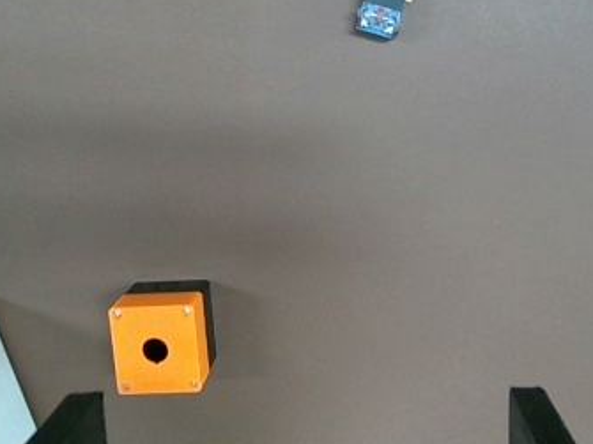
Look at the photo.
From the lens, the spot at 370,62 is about 578 millimeters away.
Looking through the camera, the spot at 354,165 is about 604 millimeters away.
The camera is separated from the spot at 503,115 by 578 millimeters.
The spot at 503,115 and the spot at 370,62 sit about 125 millimeters from each other.
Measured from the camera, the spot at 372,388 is 660 millimeters away.
